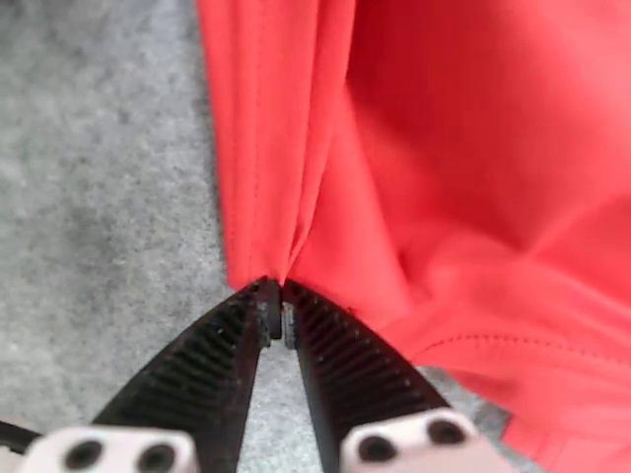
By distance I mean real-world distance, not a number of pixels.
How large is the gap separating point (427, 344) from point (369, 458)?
6.7 cm

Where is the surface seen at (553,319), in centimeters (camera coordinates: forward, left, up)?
(12.5, -6.8, -2.5)

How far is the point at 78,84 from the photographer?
4.45 inches

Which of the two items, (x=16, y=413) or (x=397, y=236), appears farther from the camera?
(x=16, y=413)

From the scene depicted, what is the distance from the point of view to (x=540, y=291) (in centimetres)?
12.3

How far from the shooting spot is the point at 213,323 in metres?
0.108

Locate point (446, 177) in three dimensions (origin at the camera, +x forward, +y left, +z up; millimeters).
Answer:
(118, -36, 14)

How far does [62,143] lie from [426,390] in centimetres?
10.9

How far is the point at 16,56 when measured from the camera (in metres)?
0.110

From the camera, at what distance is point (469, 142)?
11.1cm

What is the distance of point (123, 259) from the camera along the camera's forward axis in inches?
5.35

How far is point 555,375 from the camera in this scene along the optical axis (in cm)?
12.7

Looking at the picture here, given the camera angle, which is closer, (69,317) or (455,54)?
(455,54)

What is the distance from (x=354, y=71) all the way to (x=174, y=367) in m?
0.081

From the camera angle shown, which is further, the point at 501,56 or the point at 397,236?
the point at 397,236

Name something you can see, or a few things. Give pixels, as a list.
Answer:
- red shirt (443,148)

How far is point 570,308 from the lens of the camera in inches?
4.85
